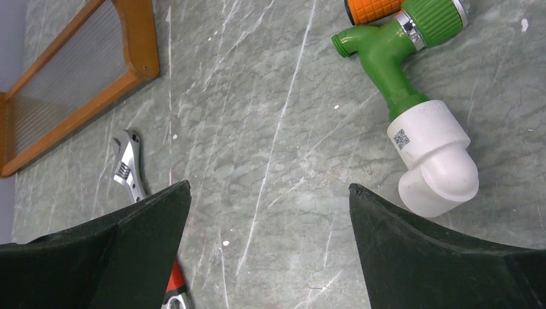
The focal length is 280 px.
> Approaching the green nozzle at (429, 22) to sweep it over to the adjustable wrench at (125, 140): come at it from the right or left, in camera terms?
right
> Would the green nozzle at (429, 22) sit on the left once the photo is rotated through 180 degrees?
yes
